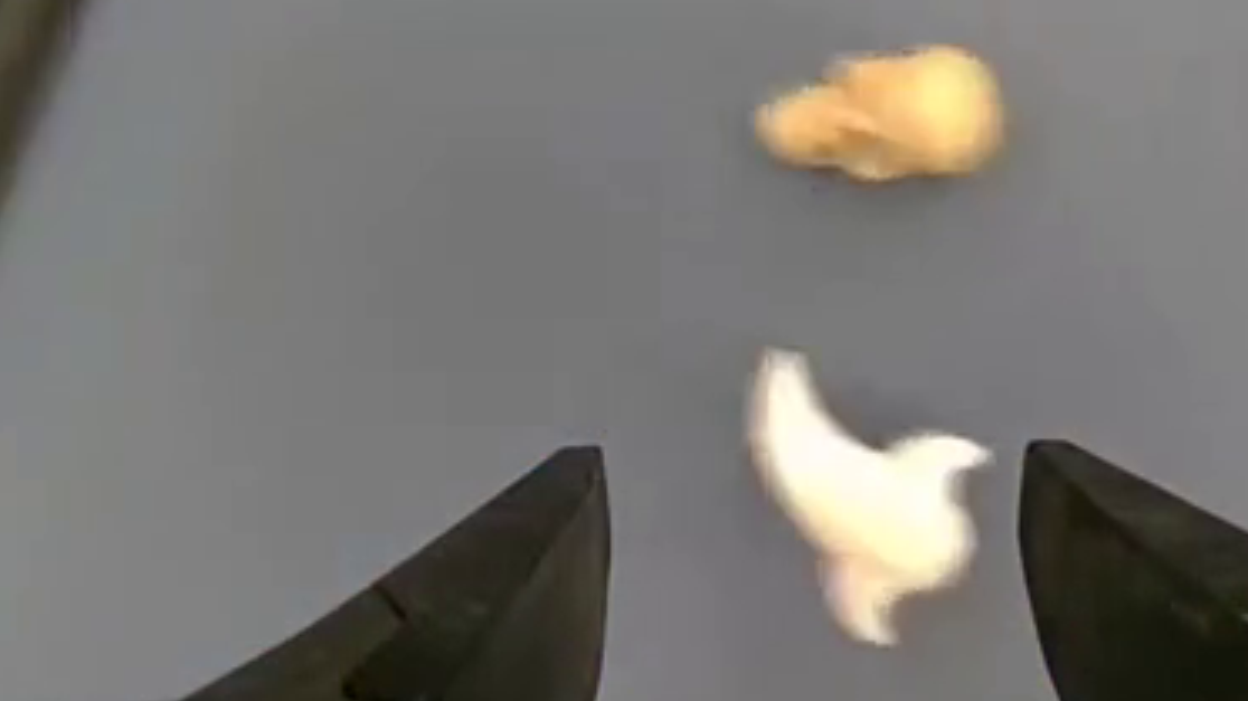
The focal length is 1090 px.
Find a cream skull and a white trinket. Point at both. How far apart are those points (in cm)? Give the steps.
Cream skull: pixel (884, 112), depth ≈ 11.8 cm
White trinket: pixel (867, 508), depth ≈ 13.1 cm
Gap across the image ≈ 4.5 cm
Depth gap = 13.1 − 11.8 = 1.3 cm
Distance = √(gap across the image² + depth gap²) = √(4.5² + 1.3²) = 4.7 cm
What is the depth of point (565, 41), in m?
0.129
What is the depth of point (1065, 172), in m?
0.131
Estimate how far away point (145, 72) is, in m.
0.130
